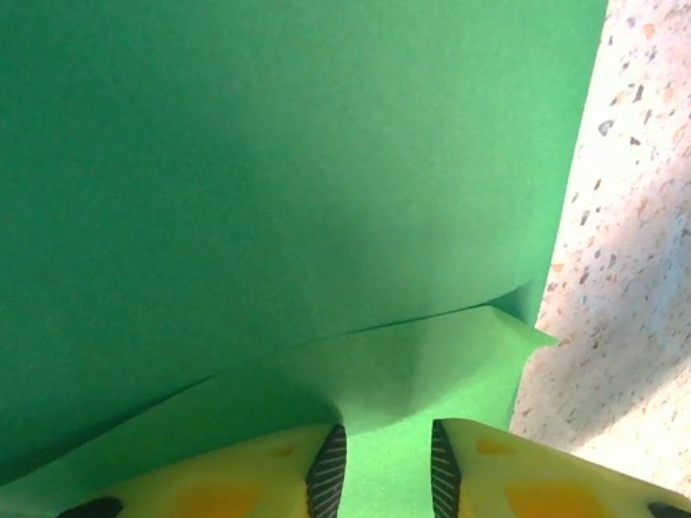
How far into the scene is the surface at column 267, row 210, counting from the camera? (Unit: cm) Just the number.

6.6

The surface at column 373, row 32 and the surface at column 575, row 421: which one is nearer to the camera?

surface at column 373, row 32

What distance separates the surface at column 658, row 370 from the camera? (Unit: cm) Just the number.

16.7

